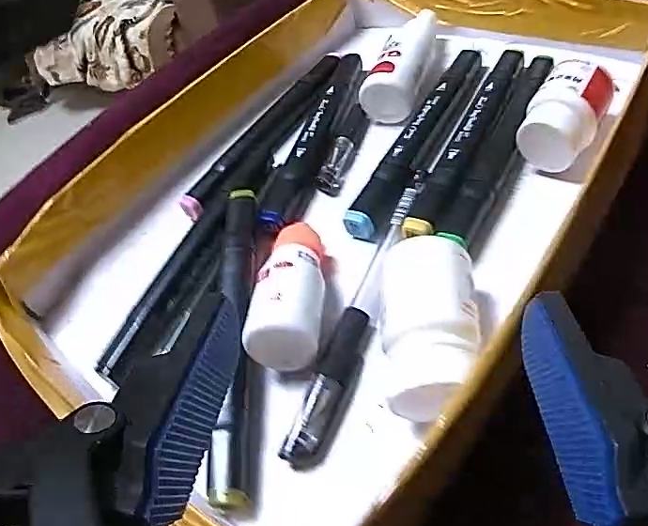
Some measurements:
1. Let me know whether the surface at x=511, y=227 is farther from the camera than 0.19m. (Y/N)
Y
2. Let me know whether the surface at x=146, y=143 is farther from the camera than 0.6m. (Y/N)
N
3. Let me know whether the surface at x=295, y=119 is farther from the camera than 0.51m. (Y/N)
N
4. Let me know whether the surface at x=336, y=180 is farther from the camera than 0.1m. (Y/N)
Y
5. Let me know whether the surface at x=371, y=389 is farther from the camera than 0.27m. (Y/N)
N
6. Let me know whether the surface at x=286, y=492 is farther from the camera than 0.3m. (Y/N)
N
